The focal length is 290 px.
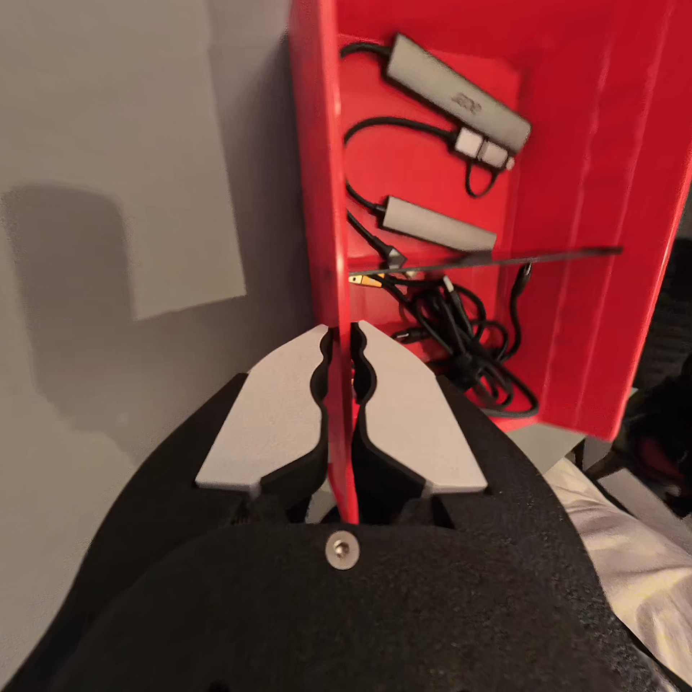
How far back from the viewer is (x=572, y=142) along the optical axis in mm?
205

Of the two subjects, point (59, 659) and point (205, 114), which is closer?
point (59, 659)

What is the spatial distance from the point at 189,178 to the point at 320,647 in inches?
8.22

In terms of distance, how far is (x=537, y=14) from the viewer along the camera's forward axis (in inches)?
6.81

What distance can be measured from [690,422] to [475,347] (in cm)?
206.8

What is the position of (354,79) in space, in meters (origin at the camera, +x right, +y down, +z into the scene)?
(0.005, -0.164, 0.179)

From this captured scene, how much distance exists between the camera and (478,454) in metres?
0.07

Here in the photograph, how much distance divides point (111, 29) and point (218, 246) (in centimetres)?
10.6

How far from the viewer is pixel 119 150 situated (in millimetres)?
155

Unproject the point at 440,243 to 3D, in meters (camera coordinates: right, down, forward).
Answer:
(0.072, -0.078, 0.223)

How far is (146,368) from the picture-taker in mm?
189

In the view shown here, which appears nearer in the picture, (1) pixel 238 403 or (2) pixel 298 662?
(2) pixel 298 662

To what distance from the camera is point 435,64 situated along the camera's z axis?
17.9 centimetres

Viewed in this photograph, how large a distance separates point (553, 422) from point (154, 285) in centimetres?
31.9

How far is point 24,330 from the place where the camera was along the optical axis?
0.16 meters

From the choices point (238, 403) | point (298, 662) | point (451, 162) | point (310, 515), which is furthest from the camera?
point (310, 515)

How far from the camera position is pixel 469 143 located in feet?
0.68

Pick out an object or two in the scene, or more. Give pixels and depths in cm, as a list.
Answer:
- red bin (599, 187): 19.8 cm
- grey hub (458, 92): 19.0 cm
